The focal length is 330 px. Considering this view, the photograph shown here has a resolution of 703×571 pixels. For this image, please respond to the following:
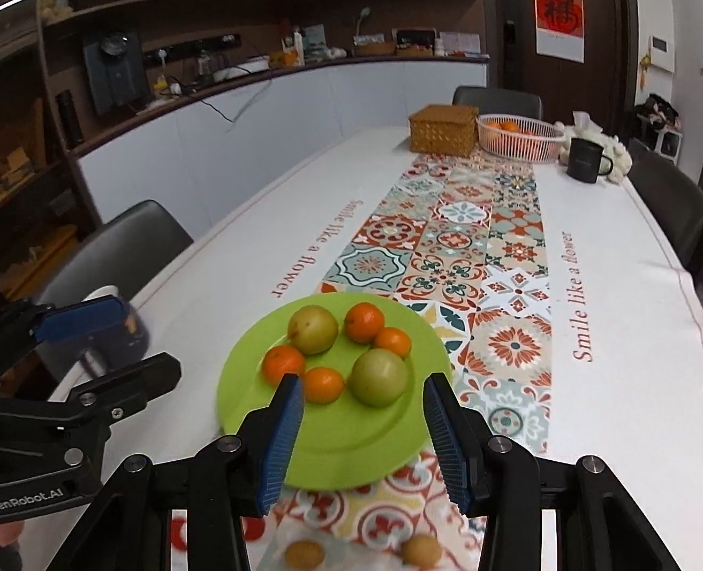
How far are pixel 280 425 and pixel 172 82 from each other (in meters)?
1.647

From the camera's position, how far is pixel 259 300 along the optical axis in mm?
419

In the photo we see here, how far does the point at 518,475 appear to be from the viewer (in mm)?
63

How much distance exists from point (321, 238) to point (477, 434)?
1.504ft

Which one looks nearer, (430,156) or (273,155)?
(430,156)

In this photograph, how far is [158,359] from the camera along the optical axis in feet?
0.386

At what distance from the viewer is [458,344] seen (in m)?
0.326

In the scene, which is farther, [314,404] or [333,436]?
[314,404]

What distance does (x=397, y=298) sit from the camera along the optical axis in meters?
0.391

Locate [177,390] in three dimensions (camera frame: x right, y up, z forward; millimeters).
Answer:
(-195, -116, 318)

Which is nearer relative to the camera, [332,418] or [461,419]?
[461,419]

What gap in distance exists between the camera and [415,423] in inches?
9.85

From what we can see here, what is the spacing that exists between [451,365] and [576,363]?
140 mm

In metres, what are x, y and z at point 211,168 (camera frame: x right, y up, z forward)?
(-0.531, 0.441, 1.113)

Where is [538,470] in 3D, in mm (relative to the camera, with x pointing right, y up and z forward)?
(46, -46, 63)

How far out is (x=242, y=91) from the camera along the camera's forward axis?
113.0cm

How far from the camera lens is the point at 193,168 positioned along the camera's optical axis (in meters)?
1.039

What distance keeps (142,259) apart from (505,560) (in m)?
0.636

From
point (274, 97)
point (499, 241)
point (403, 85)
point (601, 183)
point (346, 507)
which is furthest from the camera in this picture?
point (403, 85)

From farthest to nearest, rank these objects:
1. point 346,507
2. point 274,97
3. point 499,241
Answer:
1. point 274,97
2. point 499,241
3. point 346,507

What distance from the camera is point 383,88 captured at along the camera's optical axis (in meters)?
1.670

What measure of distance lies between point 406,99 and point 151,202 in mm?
1597

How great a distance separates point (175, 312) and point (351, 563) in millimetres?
386
